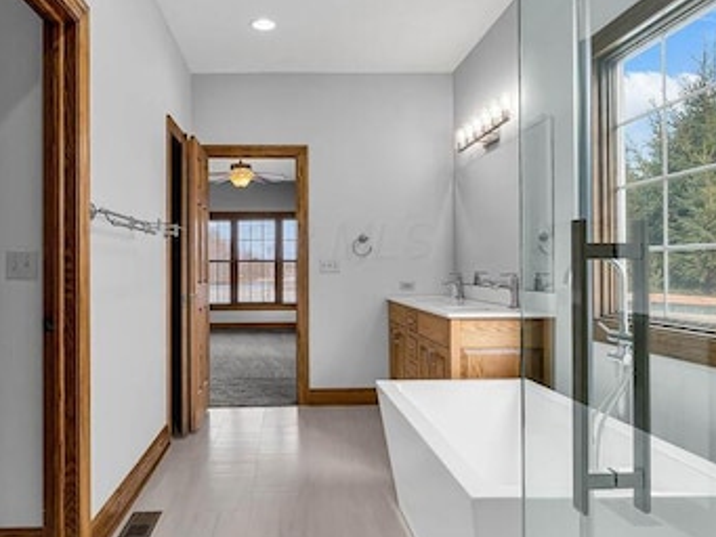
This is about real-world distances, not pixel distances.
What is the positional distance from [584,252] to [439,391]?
6.06 ft

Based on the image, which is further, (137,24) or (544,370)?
(137,24)

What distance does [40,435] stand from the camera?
7.85ft

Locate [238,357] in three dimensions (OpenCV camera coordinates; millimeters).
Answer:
(-1485, 1085, 8286)

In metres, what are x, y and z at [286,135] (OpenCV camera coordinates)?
(-0.59, -1.09, 5.46)

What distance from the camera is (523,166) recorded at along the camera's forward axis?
62.2 inches

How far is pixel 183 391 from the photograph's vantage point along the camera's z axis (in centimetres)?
443

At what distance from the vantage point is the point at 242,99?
17.8 ft

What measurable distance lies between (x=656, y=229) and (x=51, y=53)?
2.13 metres

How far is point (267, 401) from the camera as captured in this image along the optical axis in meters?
5.64

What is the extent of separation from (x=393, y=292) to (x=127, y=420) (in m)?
2.86

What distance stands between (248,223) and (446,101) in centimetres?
660

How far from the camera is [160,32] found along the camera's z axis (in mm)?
4028

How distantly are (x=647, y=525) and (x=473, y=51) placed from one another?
14.3ft

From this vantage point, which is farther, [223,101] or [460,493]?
[223,101]

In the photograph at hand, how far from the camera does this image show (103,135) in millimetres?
2744

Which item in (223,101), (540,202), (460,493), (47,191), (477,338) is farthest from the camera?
(223,101)

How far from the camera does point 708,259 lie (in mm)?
1069

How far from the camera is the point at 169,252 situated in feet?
14.1

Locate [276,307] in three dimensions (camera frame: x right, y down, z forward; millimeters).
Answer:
(-1444, 660, 11718)

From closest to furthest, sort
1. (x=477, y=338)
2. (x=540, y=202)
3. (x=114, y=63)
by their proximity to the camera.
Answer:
(x=540, y=202) → (x=114, y=63) → (x=477, y=338)

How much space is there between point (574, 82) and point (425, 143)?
174 inches

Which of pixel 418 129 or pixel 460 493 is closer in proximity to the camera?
pixel 460 493
